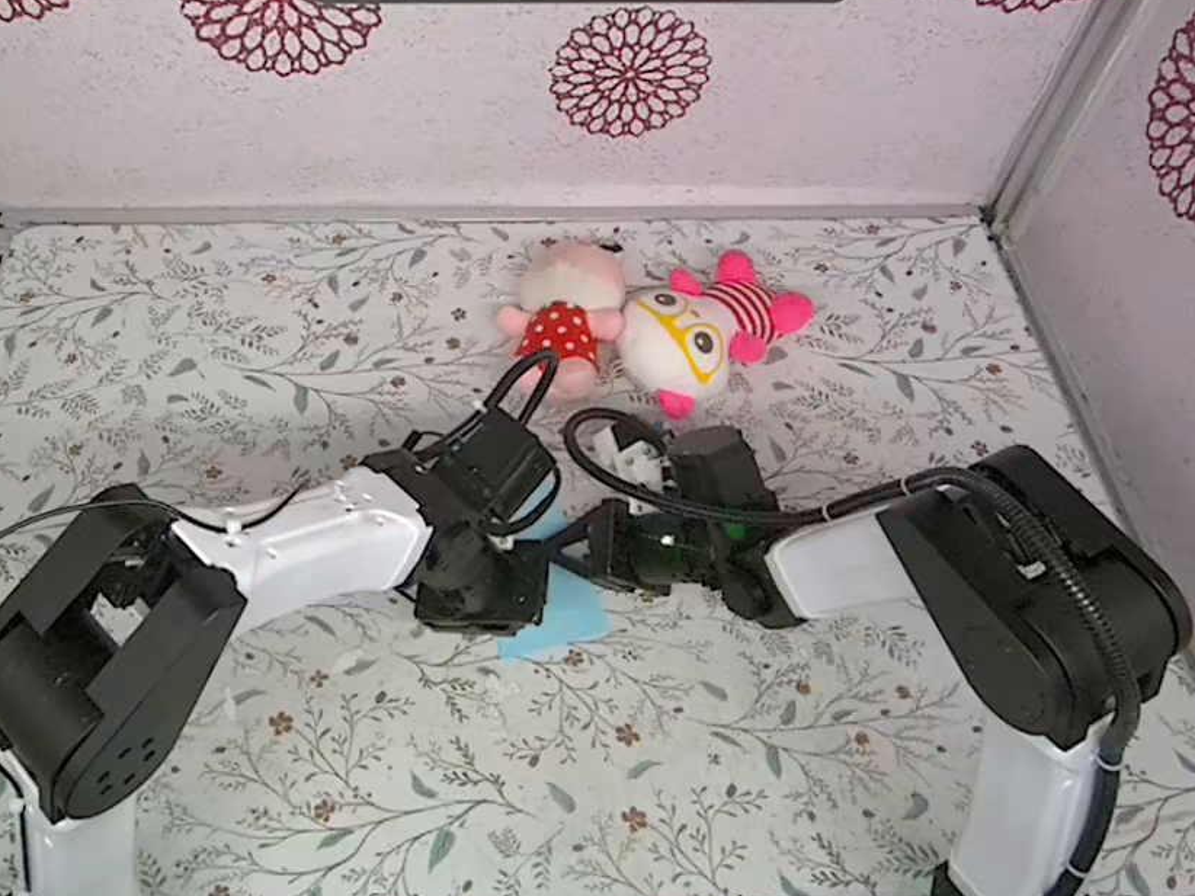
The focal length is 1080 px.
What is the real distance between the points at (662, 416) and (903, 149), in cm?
47.5
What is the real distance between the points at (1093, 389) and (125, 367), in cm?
101.5
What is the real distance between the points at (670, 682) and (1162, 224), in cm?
64.0
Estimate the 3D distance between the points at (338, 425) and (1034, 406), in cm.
69.6
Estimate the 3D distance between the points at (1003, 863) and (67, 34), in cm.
104.3
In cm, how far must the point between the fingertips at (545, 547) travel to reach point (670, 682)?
15.6
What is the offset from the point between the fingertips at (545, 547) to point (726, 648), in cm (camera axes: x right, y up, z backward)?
14.8, -7.4, 5.4
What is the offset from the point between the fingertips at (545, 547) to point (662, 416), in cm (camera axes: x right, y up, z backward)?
11.7, 11.2, -6.5
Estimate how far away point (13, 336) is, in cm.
113.6
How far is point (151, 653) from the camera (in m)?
0.484
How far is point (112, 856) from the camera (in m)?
0.600
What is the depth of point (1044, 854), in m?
0.599
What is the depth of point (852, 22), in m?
1.101
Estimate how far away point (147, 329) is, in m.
1.139
